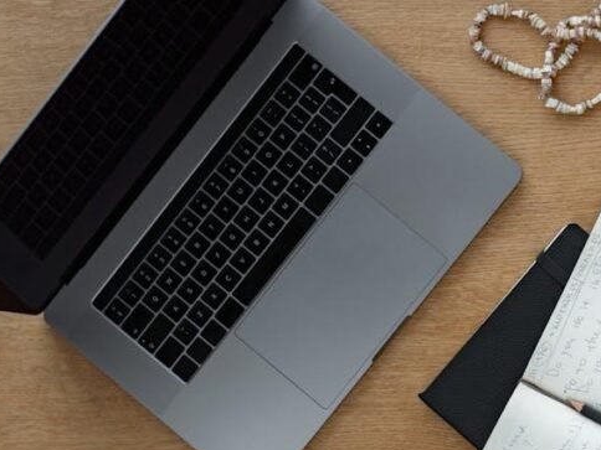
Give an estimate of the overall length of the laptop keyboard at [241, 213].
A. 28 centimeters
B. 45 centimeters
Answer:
A
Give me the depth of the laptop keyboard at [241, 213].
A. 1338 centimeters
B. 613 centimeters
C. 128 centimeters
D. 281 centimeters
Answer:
C
